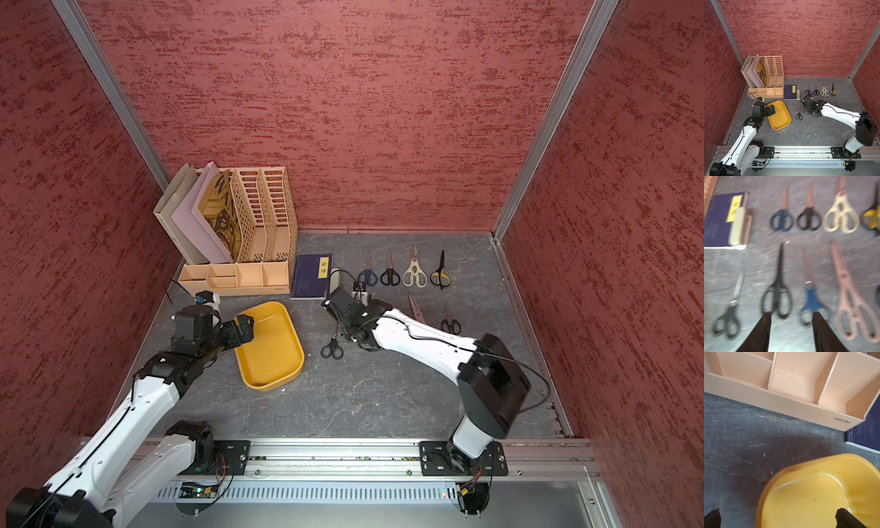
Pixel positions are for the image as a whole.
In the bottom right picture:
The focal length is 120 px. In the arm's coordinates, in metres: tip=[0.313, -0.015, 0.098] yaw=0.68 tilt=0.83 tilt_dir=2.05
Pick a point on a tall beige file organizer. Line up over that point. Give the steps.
Tall beige file organizer: pixel (793, 377)
Spot straight below the gripper: (765, 504)
Offset right in the image ~ 0.036 m
Offset up in the image ~ 0.193 m
Image right, in the arm's axes = (cos(yaw), sin(yaw)) = (cos(0.68), sin(0.68)) = (0.778, 0.629)
Image up, in the arm's axes = (-sin(yaw), cos(yaw)) = (-0.629, 0.778)
Move = offset right * image right + offset up * image up = 0.036 * (0.778, 0.629) + 0.193 * (-0.629, 0.778) = (-0.093, 0.173) m
Goal = tip + move = (0.313, -0.015) + (-0.093, 0.173) = (0.220, 0.158) m
Distance to move = sqrt((-0.093)**2 + 0.173**2) = 0.196 m
Lined up to begin with (within 0.02 m)? 0.196 >= 0.02, so no
